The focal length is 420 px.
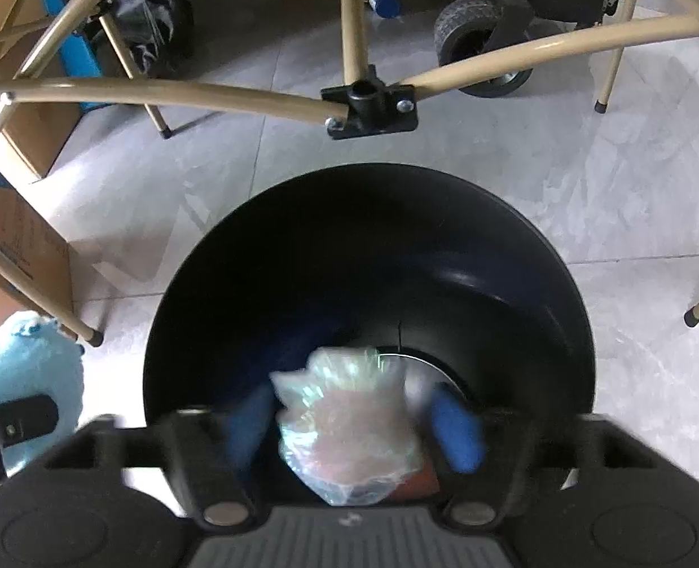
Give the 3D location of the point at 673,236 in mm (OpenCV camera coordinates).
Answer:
(490, -75, 492)

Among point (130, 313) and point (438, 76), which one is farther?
point (130, 313)

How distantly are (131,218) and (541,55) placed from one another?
2.148ft

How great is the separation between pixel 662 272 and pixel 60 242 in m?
0.952

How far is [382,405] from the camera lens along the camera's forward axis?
0.390 ft

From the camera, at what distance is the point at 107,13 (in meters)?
0.468

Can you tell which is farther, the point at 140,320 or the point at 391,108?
the point at 140,320

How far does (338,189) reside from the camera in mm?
247

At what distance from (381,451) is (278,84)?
800mm

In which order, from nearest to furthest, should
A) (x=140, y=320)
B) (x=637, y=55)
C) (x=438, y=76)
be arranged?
(x=438, y=76)
(x=140, y=320)
(x=637, y=55)

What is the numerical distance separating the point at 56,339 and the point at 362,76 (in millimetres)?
212

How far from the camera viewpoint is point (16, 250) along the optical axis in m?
0.453

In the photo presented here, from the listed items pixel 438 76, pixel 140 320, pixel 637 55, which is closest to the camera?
pixel 438 76

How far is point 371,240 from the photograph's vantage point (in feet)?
0.934

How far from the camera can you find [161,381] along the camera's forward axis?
0.642ft

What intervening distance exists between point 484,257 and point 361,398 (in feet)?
0.538

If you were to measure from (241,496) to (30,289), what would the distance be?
19.26 inches

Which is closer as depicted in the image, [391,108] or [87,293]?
[391,108]

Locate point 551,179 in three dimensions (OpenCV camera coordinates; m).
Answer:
(0.303, -0.159, 0.566)

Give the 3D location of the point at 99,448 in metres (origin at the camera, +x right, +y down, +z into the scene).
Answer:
(-0.052, 0.034, 0.072)

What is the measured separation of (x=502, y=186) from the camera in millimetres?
567

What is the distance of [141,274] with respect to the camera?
1.887 ft

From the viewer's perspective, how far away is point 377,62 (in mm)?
760
